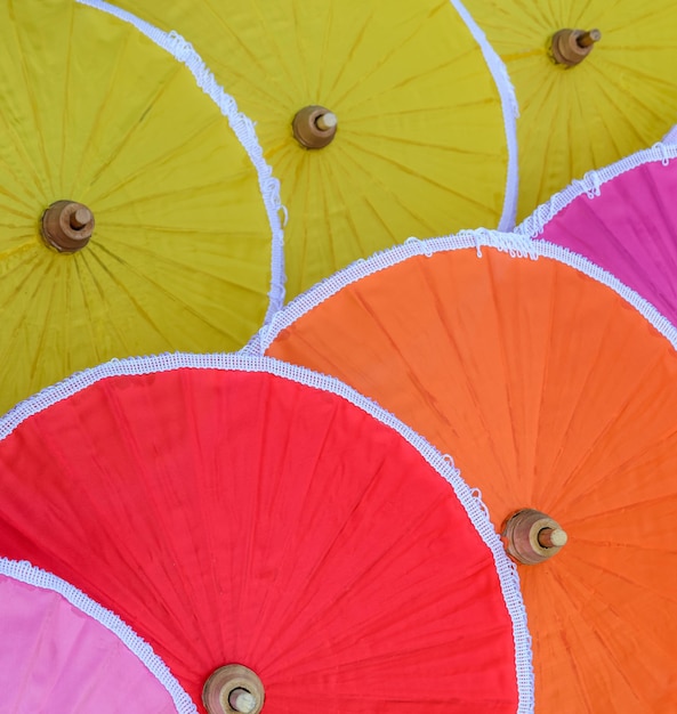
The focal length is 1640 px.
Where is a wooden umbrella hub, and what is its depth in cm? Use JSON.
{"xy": [532, 536], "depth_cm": 153.8}
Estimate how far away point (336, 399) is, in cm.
149.9
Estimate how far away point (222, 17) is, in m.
1.792
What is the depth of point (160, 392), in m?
1.453
